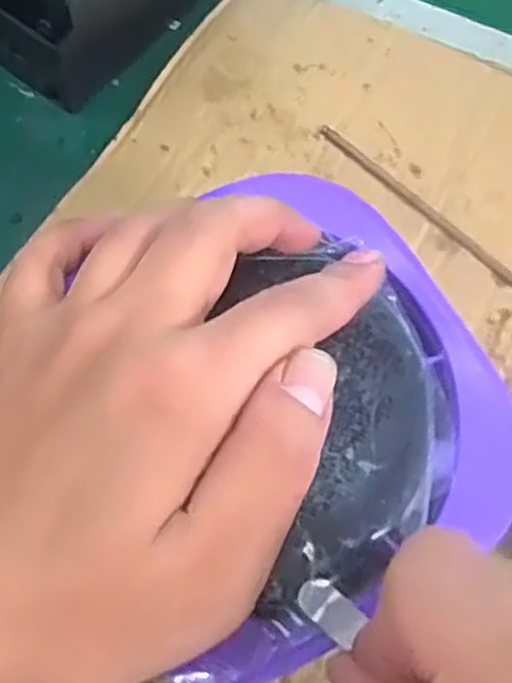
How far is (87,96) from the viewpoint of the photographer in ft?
1.281

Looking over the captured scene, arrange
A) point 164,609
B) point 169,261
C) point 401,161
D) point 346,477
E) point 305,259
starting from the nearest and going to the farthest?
point 164,609 → point 169,261 → point 346,477 → point 305,259 → point 401,161

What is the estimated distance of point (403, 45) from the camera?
39.9cm

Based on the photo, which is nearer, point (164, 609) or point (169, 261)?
point (164, 609)

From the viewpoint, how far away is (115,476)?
0.174 m

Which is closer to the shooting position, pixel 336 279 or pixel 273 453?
pixel 273 453

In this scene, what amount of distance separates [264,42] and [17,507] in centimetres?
30.0

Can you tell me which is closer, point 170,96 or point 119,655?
point 119,655

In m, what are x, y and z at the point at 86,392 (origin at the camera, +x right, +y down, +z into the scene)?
(-0.044, 0.012, 0.188)

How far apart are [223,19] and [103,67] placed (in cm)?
7.5

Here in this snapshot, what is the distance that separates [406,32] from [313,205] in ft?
0.684

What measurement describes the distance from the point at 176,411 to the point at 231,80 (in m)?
0.255

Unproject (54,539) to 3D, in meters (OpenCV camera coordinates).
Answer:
(-0.047, 0.044, 0.173)

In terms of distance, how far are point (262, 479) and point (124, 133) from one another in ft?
0.842

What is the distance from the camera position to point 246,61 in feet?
1.262

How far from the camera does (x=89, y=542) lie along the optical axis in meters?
0.170

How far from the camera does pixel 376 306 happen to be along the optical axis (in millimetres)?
242

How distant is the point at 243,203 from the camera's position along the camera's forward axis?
0.212 meters

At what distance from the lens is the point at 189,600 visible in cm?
16.9

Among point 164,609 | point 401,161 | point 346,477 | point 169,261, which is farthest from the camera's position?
point 401,161

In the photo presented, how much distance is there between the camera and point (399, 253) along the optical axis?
0.251 m

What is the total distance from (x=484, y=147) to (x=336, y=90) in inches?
3.15

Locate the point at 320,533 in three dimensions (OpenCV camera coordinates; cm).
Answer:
(1.7, 5.2, 21.8)
